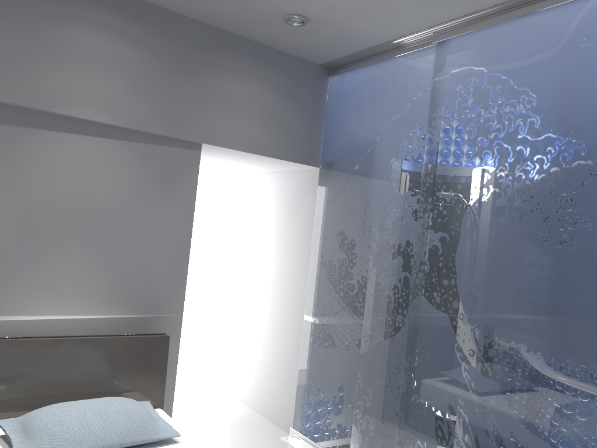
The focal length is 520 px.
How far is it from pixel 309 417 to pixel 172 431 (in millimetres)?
1361

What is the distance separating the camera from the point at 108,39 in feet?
9.54

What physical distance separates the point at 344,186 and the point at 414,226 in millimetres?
715

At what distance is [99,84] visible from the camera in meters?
2.89

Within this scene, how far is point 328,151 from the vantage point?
3.77 meters

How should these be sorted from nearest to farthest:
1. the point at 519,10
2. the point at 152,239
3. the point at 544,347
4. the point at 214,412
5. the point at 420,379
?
the point at 544,347
the point at 519,10
the point at 420,379
the point at 152,239
the point at 214,412

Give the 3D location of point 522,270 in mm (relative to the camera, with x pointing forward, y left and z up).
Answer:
(2419, -1049, -217)

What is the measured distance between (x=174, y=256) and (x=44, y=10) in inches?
60.2

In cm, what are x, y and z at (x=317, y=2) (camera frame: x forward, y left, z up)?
(280, -10, 120)

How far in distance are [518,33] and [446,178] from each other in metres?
0.80

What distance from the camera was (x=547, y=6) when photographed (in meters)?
2.45

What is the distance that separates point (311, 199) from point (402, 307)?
123 cm

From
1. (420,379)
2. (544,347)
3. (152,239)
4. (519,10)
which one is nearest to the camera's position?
(544,347)

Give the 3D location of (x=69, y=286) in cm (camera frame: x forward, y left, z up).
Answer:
(289, 128, -35)

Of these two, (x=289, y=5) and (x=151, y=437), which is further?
(x=289, y=5)

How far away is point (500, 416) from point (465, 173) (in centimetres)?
122

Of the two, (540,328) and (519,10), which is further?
(519,10)

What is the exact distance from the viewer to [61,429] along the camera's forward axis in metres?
2.24

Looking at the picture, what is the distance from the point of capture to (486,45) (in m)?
2.71

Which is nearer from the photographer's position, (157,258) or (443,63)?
(443,63)

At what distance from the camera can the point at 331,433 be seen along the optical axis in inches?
135

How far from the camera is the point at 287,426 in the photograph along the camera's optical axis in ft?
12.7

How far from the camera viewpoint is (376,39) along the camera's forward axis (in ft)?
10.6
